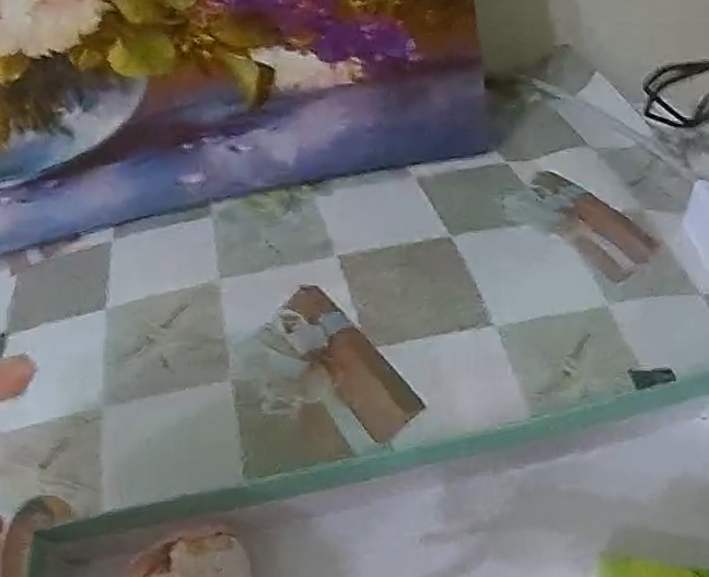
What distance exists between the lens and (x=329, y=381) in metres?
0.294

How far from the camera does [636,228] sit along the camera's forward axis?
0.363 metres

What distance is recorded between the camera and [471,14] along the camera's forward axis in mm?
380

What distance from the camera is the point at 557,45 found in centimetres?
49.1

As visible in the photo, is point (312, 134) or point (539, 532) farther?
point (312, 134)

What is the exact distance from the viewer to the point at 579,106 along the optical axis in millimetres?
456

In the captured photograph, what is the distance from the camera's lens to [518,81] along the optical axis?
48.9 cm

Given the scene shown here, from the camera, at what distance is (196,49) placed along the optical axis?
1.181 ft

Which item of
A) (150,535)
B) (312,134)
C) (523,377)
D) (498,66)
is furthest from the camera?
(498,66)

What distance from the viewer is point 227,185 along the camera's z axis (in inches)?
15.85

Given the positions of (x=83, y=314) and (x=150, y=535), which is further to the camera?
(x=83, y=314)

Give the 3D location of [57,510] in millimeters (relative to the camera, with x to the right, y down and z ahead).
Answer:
(-125, 93, 254)

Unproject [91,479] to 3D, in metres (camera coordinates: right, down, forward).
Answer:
(-0.113, 0.081, 0.265)

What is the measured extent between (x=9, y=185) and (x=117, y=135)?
75 millimetres

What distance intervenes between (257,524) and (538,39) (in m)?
0.419

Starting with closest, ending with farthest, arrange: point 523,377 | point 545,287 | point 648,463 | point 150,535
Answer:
1. point 150,535
2. point 648,463
3. point 523,377
4. point 545,287

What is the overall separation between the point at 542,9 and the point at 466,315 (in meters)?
0.293

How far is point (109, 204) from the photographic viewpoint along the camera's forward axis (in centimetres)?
39.1

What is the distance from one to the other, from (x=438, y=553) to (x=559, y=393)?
9.4cm

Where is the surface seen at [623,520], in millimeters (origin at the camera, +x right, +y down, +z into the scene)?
(108, 83, 237)

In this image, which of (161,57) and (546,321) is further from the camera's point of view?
(161,57)

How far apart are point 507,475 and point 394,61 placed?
0.246m

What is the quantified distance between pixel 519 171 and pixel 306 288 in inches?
6.38
